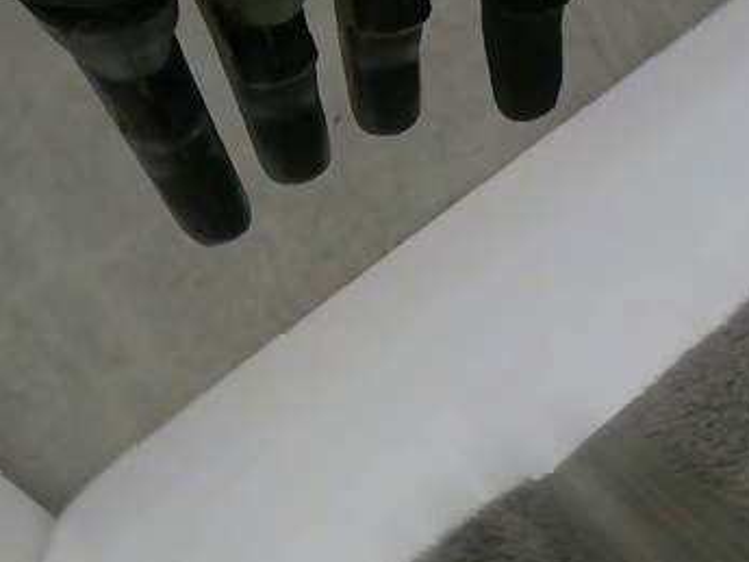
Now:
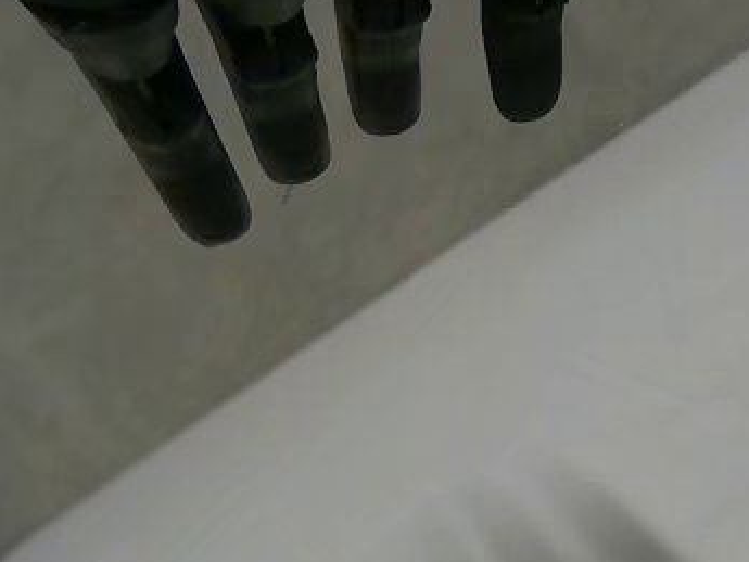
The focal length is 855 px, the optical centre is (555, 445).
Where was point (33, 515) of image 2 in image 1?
[108, 449]
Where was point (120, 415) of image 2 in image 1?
[188, 342]
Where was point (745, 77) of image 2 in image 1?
out of view
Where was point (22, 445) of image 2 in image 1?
[92, 377]
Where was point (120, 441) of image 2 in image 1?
[190, 369]
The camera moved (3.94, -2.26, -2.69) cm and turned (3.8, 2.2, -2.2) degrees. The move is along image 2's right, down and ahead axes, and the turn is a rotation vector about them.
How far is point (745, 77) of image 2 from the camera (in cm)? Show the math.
Same point in image 1: out of view, so can't triangulate
Depth: about 69.0 cm
